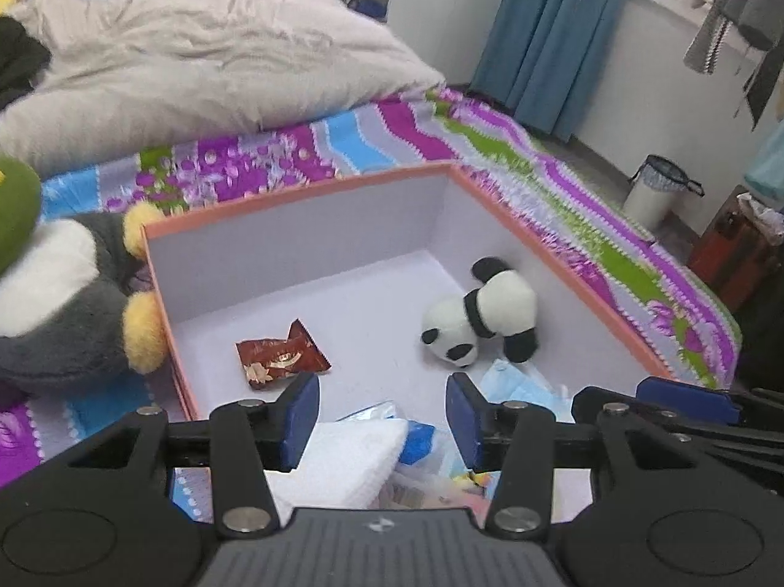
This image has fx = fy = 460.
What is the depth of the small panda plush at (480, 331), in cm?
41.4
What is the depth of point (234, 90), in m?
0.59
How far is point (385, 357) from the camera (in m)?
0.42
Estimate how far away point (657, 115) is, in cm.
180.8
